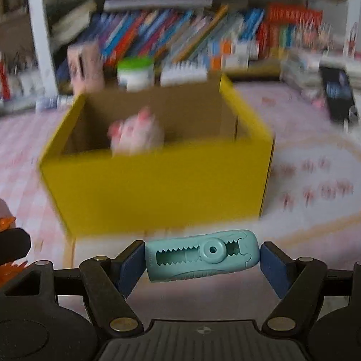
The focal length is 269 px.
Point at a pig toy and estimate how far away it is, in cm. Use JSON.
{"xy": [136, 134], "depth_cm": 37.2}
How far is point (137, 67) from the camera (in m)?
0.593
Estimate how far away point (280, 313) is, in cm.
6.1
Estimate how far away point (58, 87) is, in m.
0.652
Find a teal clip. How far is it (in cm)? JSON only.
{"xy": [203, 260], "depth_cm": 12.9}
